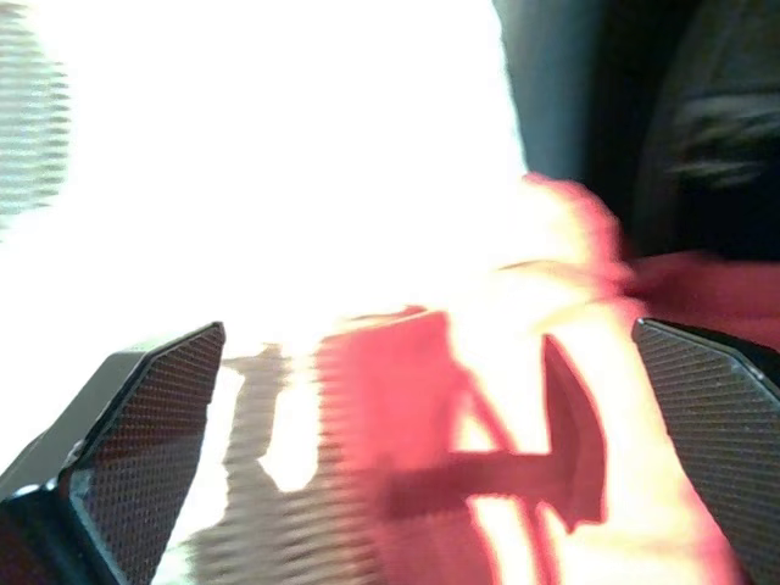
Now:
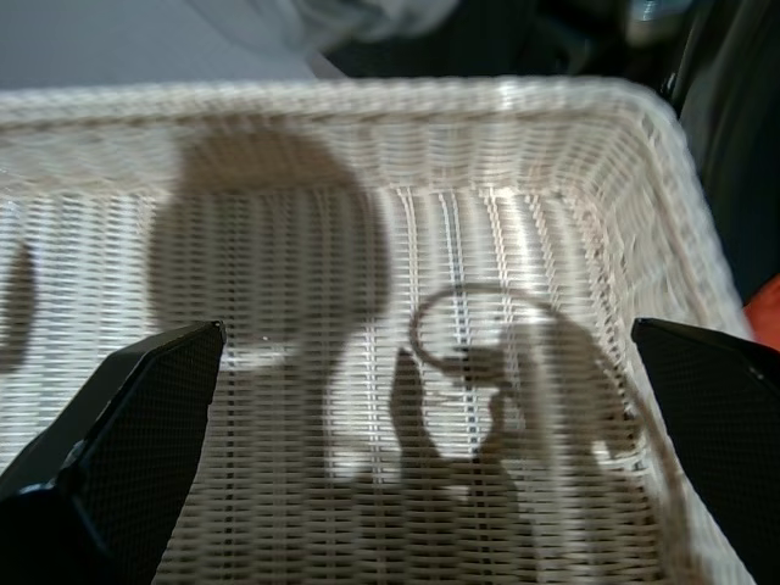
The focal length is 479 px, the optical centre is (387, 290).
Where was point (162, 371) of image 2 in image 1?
on the gripper
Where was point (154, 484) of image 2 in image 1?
on the gripper
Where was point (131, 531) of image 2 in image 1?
on the gripper
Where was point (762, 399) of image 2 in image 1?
on the gripper
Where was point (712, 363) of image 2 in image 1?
on the gripper
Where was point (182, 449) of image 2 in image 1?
on the gripper
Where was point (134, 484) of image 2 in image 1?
on the gripper
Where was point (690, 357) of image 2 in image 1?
on the gripper
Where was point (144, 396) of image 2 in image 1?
on the gripper
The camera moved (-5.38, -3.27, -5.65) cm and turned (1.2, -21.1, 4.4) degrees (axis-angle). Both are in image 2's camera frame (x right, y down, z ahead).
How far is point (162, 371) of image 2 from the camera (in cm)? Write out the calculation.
In image 1: it moves with the camera, so can't triangulate
Depth: about 7.9 cm
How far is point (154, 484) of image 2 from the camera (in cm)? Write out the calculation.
In image 1: it moves with the camera, so can't triangulate
Depth: about 7.4 cm
